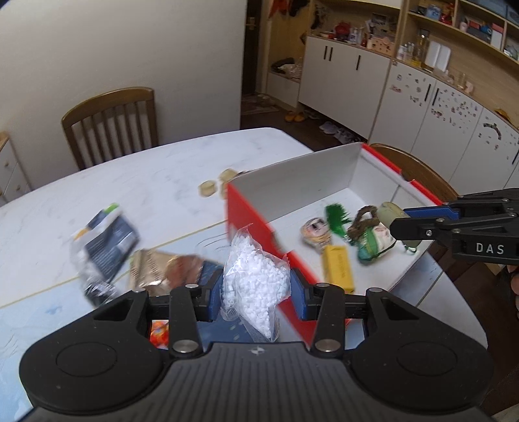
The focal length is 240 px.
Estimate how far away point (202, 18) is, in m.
0.849
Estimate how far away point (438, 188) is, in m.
0.510
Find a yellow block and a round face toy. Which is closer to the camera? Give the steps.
Yellow block: pixel (339, 271), depth ≈ 29.6 cm
Round face toy: pixel (316, 229), depth ≈ 34.4 cm
Compare the depths: 29.6 < 34.4
Closer: yellow block
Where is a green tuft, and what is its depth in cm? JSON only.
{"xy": [335, 219], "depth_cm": 40.4}
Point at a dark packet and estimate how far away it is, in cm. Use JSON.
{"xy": [107, 236], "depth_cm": 29.8}
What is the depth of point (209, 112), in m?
1.247
